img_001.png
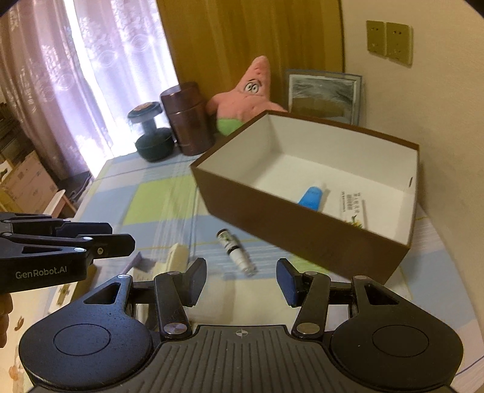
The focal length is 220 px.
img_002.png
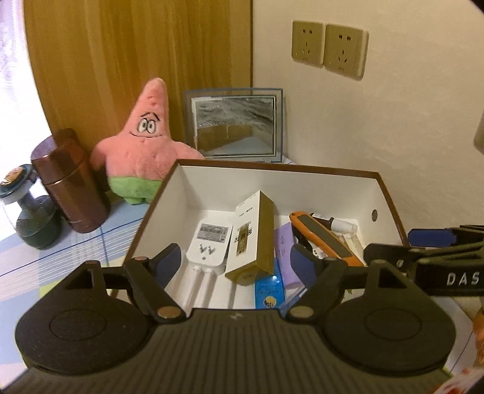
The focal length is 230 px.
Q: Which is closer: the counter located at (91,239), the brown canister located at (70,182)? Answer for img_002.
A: Between the counter located at (91,239) and the brown canister located at (70,182), the one that comes first in depth is the brown canister.
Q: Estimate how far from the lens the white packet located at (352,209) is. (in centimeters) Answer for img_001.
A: The camera is separated from the white packet located at (352,209) by 35.5 cm.
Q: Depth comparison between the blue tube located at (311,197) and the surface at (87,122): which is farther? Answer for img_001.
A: Between the blue tube located at (311,197) and the surface at (87,122), the greater distance from the camera belongs to the surface at (87,122).
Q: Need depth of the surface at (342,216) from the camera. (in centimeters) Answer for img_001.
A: Seen from the camera, the surface at (342,216) lies at a depth of 35.1 cm.
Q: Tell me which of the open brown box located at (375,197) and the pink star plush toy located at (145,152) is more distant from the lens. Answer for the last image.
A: From the camera's viewpoint, the farther of the open brown box located at (375,197) and the pink star plush toy located at (145,152) is the pink star plush toy.
